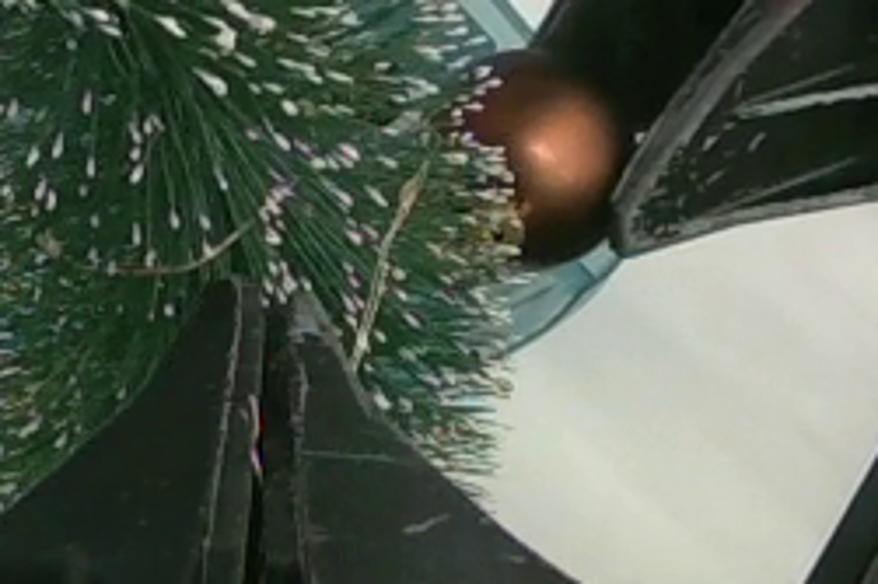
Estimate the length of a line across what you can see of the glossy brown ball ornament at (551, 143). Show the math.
Physical size ≈ 4.3 cm
Opposite edges: (512, 50), (595, 247)
Apparent size = √((595 − 512)² + (247 − 50)²) = 214 px
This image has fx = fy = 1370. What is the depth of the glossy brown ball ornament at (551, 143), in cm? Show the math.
Distance = focal length × physical size / apparent size = 1370 × 4.3 / 214 = 27.5 cm
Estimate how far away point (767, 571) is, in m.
0.58
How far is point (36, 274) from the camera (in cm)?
17.5
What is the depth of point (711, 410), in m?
0.63
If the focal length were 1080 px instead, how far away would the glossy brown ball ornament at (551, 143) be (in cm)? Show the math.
Distance = focal length × physical size / apparent size = 1080 × 4.3 / 214 = 21.7 cm
